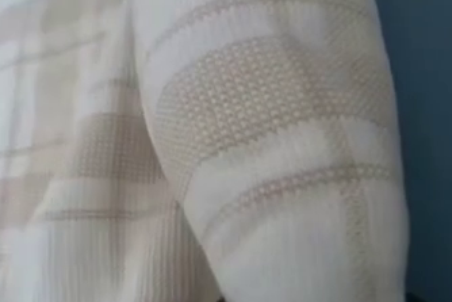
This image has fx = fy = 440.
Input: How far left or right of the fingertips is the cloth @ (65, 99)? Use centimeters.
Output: left 8.8
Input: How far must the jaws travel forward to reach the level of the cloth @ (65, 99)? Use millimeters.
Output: 78
